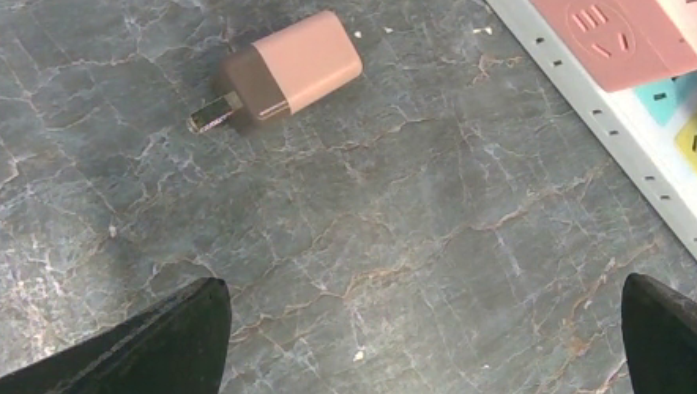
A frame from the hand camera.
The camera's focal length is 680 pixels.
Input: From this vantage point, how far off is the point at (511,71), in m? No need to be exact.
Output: The point at (511,71) is at a depth of 0.30 m.
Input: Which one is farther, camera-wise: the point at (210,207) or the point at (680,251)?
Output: Of the point at (210,207) and the point at (680,251), the camera is farther from the point at (680,251).
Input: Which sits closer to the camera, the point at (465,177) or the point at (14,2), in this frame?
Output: In the comparison between the point at (465,177) and the point at (14,2), the closer to the camera is the point at (14,2).
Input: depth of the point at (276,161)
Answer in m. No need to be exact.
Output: The camera sees the point at (276,161) at a depth of 0.27 m.
